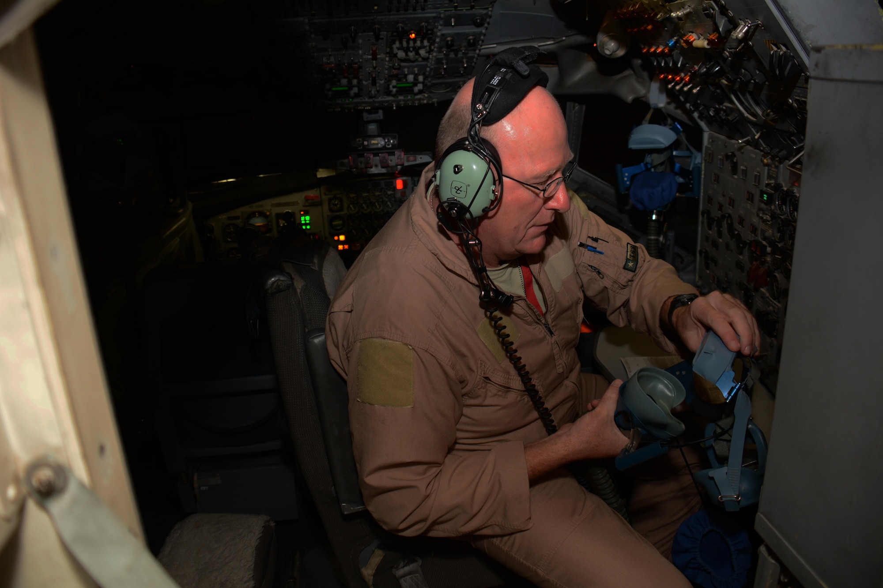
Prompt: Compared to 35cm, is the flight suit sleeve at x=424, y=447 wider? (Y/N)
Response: N

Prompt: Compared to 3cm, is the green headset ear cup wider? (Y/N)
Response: Y

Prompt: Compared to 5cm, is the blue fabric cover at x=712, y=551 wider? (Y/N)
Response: Y

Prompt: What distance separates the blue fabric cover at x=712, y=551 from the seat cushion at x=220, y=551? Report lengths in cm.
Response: 71.0cm

